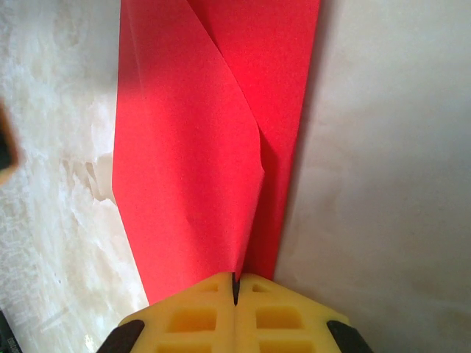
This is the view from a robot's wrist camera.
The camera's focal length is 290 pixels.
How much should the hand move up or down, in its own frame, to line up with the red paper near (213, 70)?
Up: 6.4 cm.
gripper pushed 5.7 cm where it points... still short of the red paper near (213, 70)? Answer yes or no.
No.
